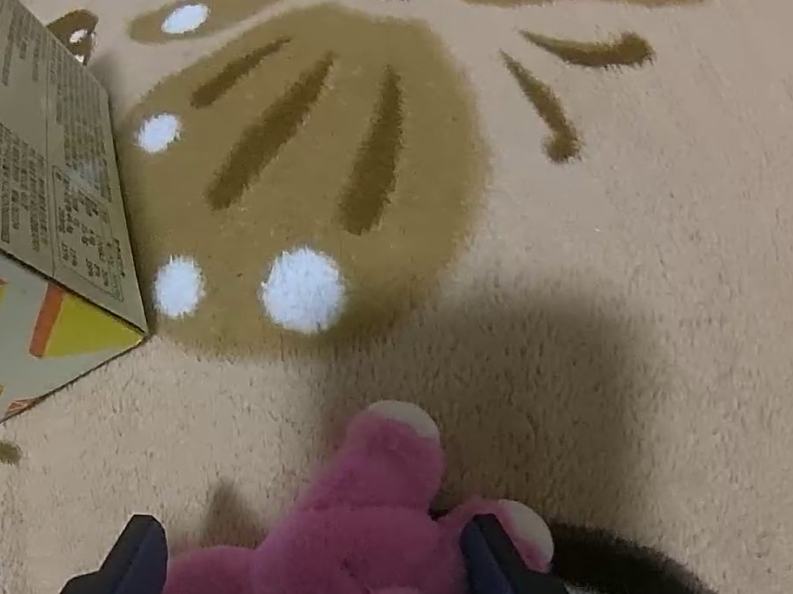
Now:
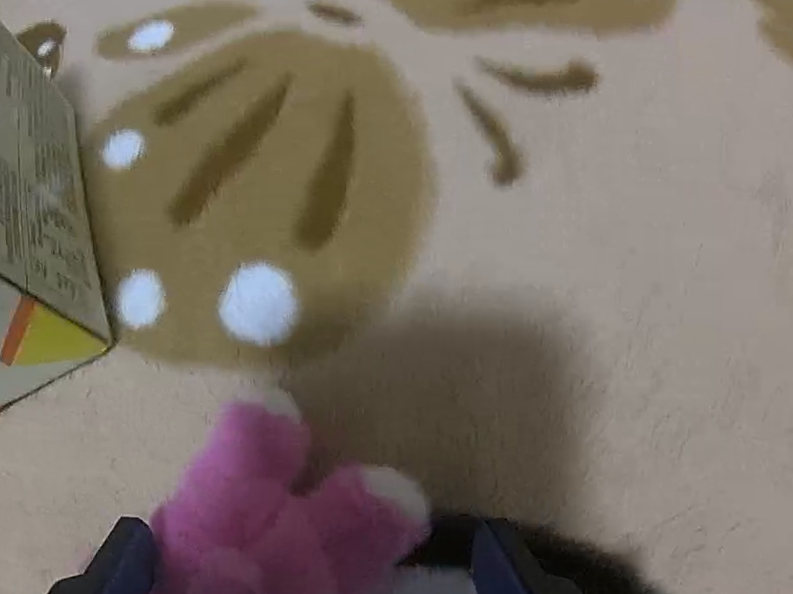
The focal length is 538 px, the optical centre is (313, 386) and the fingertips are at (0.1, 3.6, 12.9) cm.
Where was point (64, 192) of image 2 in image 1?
[97, 178]
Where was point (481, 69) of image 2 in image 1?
[529, 42]
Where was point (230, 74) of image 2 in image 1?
[269, 53]
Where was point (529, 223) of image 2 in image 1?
[587, 202]
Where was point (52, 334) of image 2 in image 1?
[84, 325]
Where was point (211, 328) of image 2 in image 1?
[254, 316]
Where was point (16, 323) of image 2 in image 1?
[45, 314]
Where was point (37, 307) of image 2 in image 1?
[66, 297]
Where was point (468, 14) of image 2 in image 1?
out of view
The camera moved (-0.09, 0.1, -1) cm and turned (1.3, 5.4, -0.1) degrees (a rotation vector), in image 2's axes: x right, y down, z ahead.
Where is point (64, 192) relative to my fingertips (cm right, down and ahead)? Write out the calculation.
Match in image 1: (97, 178)
Lens distortion: too large to triangulate
Estimated depth ~ 18.1 cm
Right of the camera ~ -9.6 cm
Down from the camera ~ -7.5 cm
Offset = (right, down, depth) - fingertips = (-9.6, -7.5, 18.1) - (0.1, 3.6, 12.9) = (-9.7, -11.1, 5.2) cm
Would the fingertips close on that exact spot? no
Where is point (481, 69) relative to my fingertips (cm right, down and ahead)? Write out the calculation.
Match in image 1: (529, 42)
Lens distortion: too large to triangulate
Estimated depth ~ 17.9 cm
Right of the camera ~ 6.6 cm
Down from the camera ~ -12.6 cm
Offset = (right, down, depth) - fingertips = (6.6, -12.6, 17.9) - (0.1, 3.6, 12.9) = (6.5, -16.2, 5.0) cm
Would the fingertips close on that exact spot? no
